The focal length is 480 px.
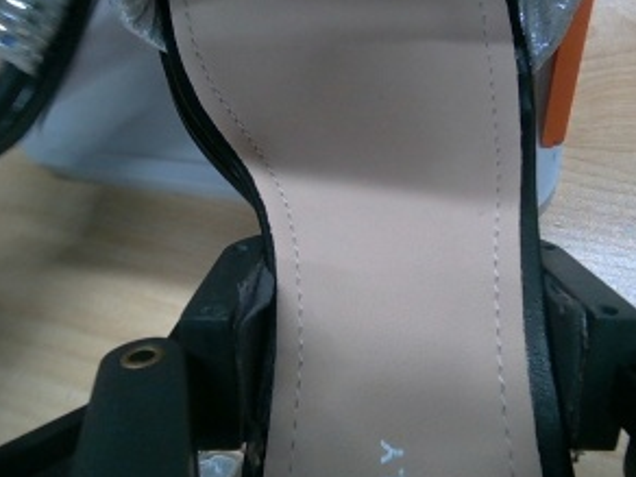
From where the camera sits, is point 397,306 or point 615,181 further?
point 615,181

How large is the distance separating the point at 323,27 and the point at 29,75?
93 mm

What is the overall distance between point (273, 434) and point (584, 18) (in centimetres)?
13.6

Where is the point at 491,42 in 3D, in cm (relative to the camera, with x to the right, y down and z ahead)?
(3.1, -3.5, 8.2)

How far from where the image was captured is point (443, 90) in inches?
3.24

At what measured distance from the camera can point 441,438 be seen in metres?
0.070

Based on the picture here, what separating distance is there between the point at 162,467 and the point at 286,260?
40 mm

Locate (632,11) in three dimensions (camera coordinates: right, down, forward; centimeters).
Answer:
(11.9, -8.6, 17.1)

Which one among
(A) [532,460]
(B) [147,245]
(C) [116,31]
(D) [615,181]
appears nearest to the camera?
(A) [532,460]

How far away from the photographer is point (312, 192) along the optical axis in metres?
0.084

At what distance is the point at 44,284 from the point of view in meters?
0.218

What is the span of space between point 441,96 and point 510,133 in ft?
0.045

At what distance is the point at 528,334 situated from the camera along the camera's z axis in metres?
0.074

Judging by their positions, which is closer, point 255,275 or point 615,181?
point 255,275

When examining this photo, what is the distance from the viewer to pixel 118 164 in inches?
8.41

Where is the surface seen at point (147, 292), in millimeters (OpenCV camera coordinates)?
(-70, 22, 200)

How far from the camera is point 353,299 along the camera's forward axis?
0.080m

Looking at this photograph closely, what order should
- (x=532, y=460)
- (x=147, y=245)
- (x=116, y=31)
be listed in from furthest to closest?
(x=116, y=31)
(x=147, y=245)
(x=532, y=460)

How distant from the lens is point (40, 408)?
19.8cm

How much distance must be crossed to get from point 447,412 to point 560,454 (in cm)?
1.7

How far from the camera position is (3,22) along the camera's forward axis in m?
0.129

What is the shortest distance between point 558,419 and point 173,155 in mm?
180

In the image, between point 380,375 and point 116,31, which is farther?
point 116,31
